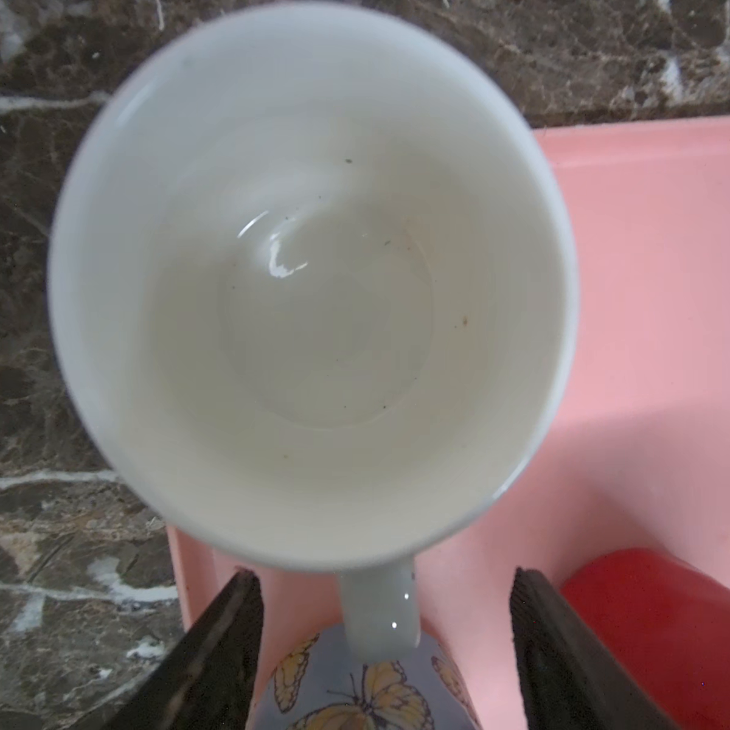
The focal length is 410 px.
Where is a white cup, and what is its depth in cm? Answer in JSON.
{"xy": [316, 272], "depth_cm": 14.6}
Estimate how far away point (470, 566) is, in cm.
16.7
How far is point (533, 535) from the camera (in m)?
0.169
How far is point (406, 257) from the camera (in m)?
0.150
